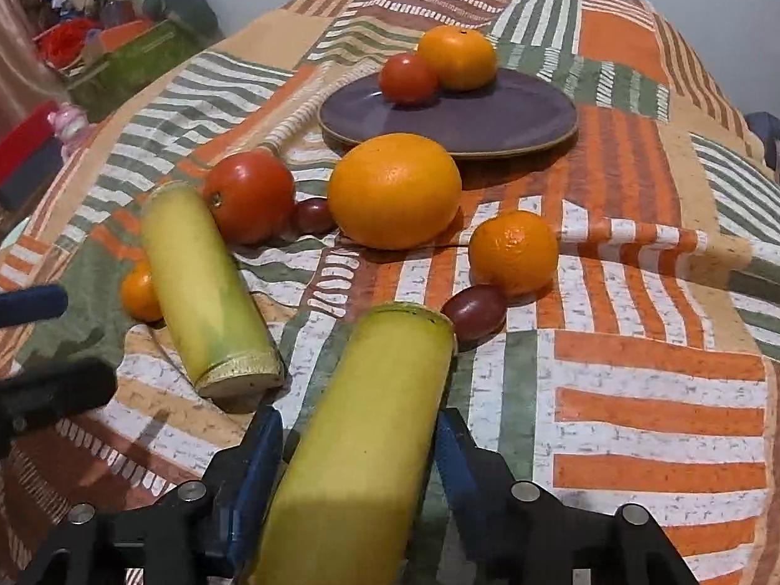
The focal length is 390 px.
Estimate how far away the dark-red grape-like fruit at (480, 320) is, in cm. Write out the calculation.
Real span ≈ 2.1 cm
Edge pixels: (465, 288), (489, 339)
Span in pixels = sqrt((489 - 465)^2 + (339 - 288)^2) = 56 px
Depth = focal length * real span / span in pixels = 390 * 2.1 / 56 = 14.6 cm
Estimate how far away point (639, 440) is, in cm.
10.2
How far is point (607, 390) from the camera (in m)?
0.114
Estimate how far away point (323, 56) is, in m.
0.353
